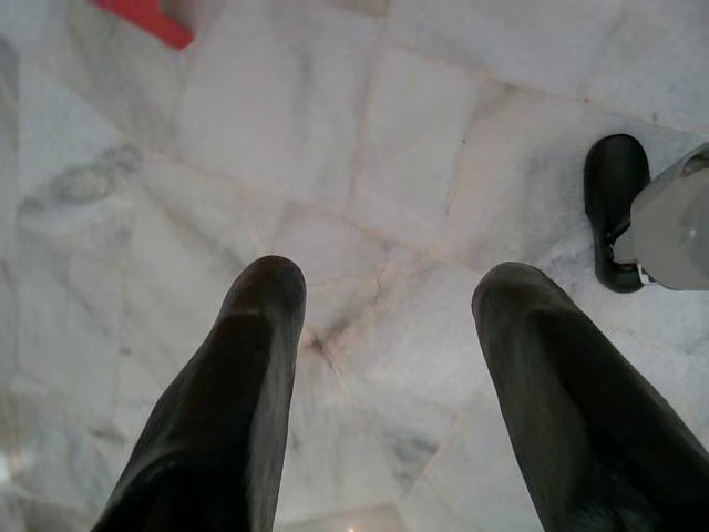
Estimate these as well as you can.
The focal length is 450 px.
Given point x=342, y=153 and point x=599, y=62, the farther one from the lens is point x=342, y=153.
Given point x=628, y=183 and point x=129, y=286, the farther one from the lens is point x=129, y=286.
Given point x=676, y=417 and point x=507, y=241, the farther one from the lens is point x=507, y=241.
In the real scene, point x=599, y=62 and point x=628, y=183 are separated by 151 mm, point to point.
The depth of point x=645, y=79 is 523 mm.
